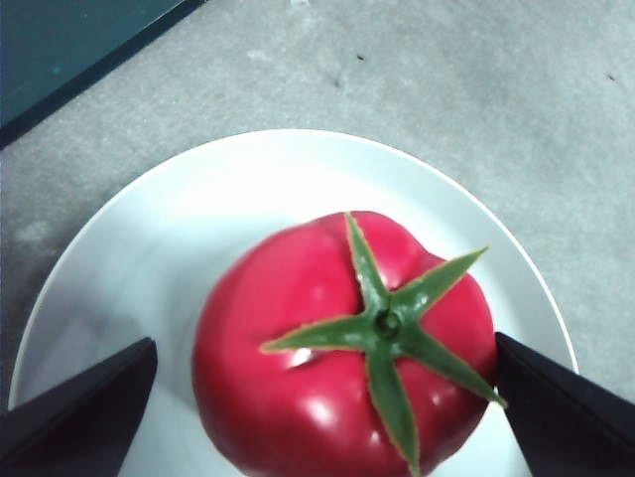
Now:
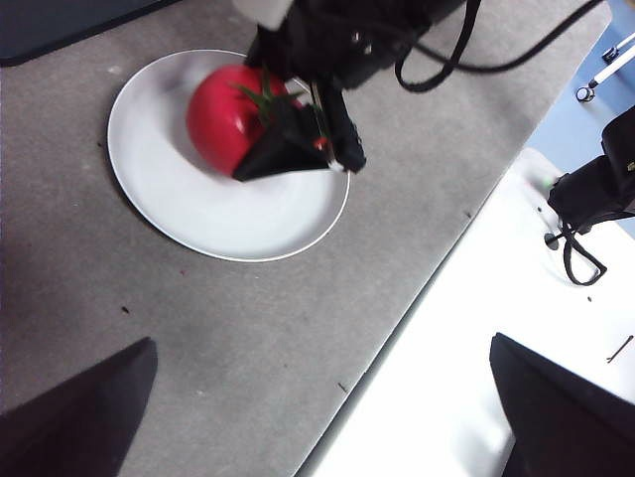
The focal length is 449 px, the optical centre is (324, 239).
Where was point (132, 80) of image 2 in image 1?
[61, 265]
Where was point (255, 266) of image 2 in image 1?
out of view
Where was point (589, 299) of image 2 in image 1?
out of view
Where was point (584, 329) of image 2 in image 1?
out of view
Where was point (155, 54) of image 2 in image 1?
[116, 168]
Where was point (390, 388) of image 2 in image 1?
out of view
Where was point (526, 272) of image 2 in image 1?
out of view
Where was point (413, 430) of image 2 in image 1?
out of view
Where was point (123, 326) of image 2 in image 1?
out of view
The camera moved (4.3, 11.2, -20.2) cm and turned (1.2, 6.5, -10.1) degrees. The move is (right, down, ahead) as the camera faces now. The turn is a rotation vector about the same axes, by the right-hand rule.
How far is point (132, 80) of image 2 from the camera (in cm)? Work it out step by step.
Same point in image 1: (61, 265)
Lens distortion: small
Without the rotation = (61, 265) rotated by (-1.2, -6.5, 10.1) degrees = (-14, 222)
Shift in x = -14 - 132 = -146 px
Pixels from centre = -14 - 324 = -338 px
Depth = (focal length · move right - pixels from centre · move ahead) / shift = (449 · 4.3 - (-338) · (-20.2)) / (-146) = (1930.7 - 6827.6) / (-146) = -4896.9 / (-146) = 33.5 cm
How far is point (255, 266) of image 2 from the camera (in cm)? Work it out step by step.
Same point in image 1: out of view, so can't triangulate
Depth ≈ 33.9 cm
